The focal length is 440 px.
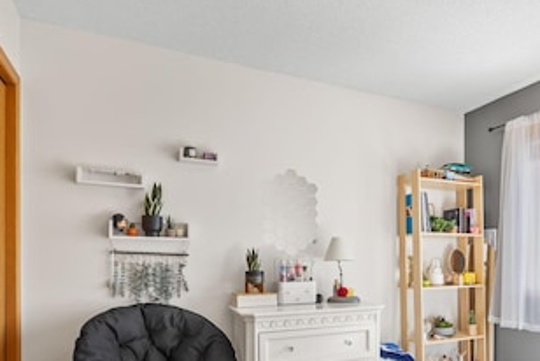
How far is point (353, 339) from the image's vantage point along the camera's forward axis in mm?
2740

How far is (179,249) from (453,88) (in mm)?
2392

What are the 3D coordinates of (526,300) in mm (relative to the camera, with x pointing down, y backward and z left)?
(870, -2803, -1896)

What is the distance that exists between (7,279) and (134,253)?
0.61 m

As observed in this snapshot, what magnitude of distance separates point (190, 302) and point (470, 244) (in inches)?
90.6

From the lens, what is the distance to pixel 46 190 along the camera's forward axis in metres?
2.99

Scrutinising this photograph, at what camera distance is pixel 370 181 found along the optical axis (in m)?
3.53

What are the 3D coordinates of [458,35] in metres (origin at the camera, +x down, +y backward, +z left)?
(-0.89, -2.66, -1.17)

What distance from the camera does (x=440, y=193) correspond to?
3676 millimetres

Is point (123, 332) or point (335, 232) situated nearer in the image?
point (123, 332)

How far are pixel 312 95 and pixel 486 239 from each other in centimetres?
186

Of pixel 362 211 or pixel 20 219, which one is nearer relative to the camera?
pixel 20 219

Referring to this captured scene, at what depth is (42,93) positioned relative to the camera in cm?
309

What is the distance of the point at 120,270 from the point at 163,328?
18.7 inches

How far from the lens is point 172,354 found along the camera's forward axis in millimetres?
2680

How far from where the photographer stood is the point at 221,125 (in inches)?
130

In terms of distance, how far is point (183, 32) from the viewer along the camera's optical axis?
10.0ft

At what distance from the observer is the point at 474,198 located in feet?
11.4

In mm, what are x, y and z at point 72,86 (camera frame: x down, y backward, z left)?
(-510, -3135, 1088)

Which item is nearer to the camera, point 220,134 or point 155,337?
point 155,337

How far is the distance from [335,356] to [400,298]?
961 millimetres
